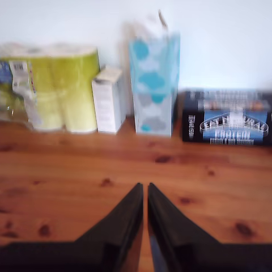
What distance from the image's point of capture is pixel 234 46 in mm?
634

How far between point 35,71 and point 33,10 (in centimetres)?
18.7

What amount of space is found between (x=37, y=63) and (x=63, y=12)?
0.535ft

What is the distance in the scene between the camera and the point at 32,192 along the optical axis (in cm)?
51.7

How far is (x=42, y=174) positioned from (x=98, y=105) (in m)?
0.220

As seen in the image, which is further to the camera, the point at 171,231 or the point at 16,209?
the point at 16,209

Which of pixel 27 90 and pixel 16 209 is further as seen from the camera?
pixel 27 90

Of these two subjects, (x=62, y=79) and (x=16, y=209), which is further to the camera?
(x=62, y=79)

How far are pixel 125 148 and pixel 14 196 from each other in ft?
0.863

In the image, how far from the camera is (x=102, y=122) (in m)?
0.697

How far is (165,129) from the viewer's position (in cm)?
66.6

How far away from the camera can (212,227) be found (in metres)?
0.413

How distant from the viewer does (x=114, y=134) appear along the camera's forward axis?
70.5 cm

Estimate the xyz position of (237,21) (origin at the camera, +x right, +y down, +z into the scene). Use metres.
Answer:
(0.238, -0.269, 0.605)

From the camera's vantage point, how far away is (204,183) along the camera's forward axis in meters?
0.506

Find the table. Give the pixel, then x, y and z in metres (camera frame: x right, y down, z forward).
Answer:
(70,164), at (-0.152, 0.066, 0.593)

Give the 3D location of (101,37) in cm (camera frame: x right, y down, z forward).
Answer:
(-9.3, -26.3, 69.1)

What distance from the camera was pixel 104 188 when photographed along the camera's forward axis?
0.513 meters
